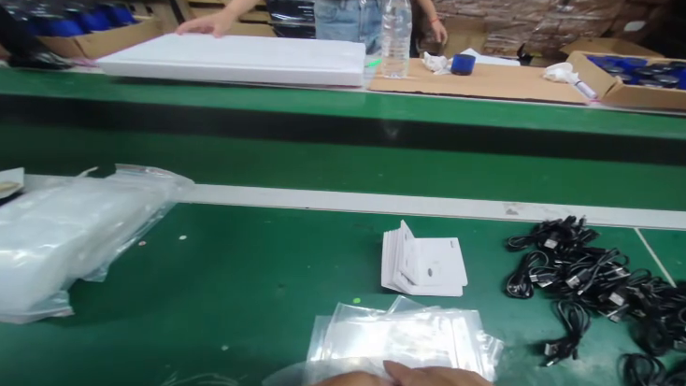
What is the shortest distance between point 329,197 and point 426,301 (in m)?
0.210

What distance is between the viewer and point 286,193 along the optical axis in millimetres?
419

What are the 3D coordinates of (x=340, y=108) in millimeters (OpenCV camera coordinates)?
(-1, -240, 653)

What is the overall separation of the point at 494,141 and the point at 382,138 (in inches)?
9.59

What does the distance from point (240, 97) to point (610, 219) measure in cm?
77.2

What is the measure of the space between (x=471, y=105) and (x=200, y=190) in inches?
22.14

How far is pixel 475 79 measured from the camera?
0.716 metres

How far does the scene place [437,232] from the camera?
33.7cm

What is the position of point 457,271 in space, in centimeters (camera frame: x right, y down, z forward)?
(12.0, 11.0, 28.8)

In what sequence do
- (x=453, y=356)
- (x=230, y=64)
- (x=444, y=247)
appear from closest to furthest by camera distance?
(x=453, y=356), (x=444, y=247), (x=230, y=64)

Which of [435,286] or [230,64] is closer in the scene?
[435,286]

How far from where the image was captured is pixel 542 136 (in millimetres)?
560

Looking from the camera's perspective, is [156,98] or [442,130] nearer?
[442,130]

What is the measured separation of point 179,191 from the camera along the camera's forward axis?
0.429m

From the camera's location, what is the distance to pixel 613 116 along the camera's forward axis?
55.4cm

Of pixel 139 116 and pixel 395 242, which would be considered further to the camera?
pixel 139 116

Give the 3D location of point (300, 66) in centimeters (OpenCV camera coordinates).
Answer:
(-8.4, -36.4, 68.3)

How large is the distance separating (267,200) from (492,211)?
0.299m

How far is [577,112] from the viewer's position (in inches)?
22.47

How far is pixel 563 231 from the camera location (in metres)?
0.295

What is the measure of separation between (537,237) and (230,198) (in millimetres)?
397

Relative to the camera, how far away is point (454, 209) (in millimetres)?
364

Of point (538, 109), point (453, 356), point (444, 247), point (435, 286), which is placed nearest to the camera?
point (453, 356)
